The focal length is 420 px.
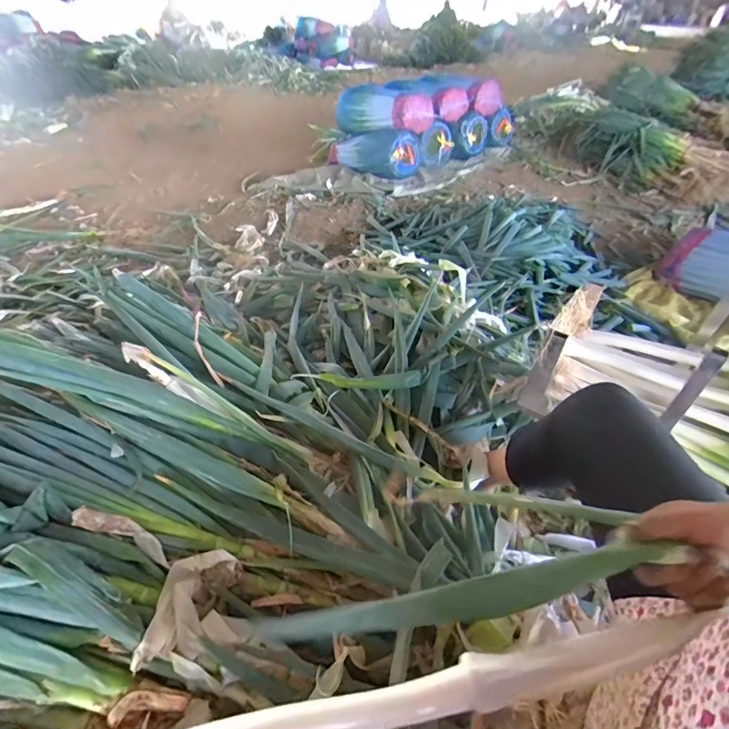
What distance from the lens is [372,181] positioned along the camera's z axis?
2.545 metres

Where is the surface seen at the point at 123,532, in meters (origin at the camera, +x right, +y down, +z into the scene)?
(-0.379, 0.265, 0.658)

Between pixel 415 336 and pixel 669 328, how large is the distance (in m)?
0.812

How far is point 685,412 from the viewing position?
0.725 meters

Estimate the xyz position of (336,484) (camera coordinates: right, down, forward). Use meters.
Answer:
(-0.057, 0.242, 0.844)

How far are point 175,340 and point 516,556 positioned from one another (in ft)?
2.734

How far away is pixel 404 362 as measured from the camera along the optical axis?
1.067 m

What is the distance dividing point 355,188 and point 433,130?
596mm

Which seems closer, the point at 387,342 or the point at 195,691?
the point at 195,691

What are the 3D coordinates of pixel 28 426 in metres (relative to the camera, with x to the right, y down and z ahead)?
(-0.613, 0.114, 0.762)

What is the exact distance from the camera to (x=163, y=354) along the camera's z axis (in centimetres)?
91.0

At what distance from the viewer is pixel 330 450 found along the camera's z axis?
92.2cm

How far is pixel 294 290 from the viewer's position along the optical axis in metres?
1.462

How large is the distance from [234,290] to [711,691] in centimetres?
151.0

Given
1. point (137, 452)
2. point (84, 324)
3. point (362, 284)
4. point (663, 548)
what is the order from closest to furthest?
point (663, 548) → point (137, 452) → point (84, 324) → point (362, 284)

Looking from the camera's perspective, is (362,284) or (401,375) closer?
(401,375)

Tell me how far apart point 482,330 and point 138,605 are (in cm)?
107.6

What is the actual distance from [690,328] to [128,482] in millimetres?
1568

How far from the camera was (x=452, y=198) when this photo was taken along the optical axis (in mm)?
2275

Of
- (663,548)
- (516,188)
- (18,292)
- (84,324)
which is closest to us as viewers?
(663,548)

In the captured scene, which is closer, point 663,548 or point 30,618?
point 663,548

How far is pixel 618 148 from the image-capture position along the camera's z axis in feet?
7.495

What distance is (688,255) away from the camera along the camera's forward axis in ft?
4.752
